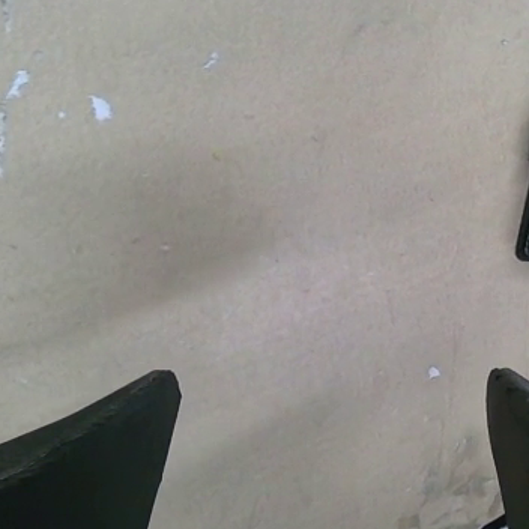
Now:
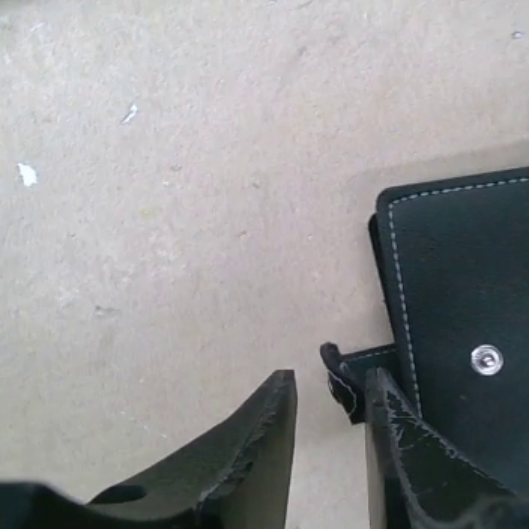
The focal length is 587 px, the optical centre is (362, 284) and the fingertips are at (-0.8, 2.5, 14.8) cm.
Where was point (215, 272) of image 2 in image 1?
[275, 213]
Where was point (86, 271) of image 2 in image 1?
[155, 208]
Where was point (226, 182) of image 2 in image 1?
[290, 134]
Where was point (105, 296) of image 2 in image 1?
[173, 233]
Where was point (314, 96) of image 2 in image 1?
[366, 68]
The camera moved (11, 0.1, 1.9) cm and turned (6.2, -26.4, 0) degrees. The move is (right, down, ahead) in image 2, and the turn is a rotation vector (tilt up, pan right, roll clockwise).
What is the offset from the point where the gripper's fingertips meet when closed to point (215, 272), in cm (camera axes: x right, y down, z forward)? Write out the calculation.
Same point in image 1: (275, 213)
Lens distortion: small
Without the rotation = (275, 213) rotated by (-6.2, 26.4, 0) degrees = (552, 276)
Shift in x = 552 - 215 = 337 px
Pixels from centre = 552 - 362 = 190 px
Depth = (focal length * move right - pixels from centre * move ahead) / shift = (587 * 11 - 190 * 1.9) / 337 = (6457 - 361) / 337 = 6096 / 337 = 18.1 cm
Right of the camera = (x - centre x) * depth / focal length = (215 - 362) * 18.1 / 587 = -4.5 cm
Down from the camera = (y - centre y) * depth / focal length = (272 - 284) * 18.1 / 587 = -0.4 cm
From the fingertips = (right, down, depth) - fingertips = (-4.5, -0.4, 18.1) - (-0.8, 2.5, 14.8) = (-3.7, -2.9, 3.3) cm
Between the fingers? no
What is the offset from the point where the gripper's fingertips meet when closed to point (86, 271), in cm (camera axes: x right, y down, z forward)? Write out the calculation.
Same point in image 1: (155, 208)
Lens distortion: small
Without the rotation = (155, 208) rotated by (-6.2, 26.4, 0) degrees = (435, 275)
Shift in x = 435 - 86 = 349 px
Pixels from centre = 435 - 362 = 73 px
Depth = (focal length * move right - pixels from centre * move ahead) / shift = (587 * 11 - 73 * 1.9) / 349 = (6457 - 138.7) / 349 = 6318.3 / 349 = 18.1 cm
Right of the camera = (x - centre x) * depth / focal length = (86 - 362) * 18.1 / 587 = -8.5 cm
Down from the camera = (y - centre y) * depth / focal length = (271 - 284) * 18.1 / 587 = -0.4 cm
From the fingertips = (right, down, depth) - fingertips = (-8.5, -0.4, 18.1) - (-0.8, 2.5, 14.8) = (-7.7, -2.9, 3.3) cm
Between the fingers? no
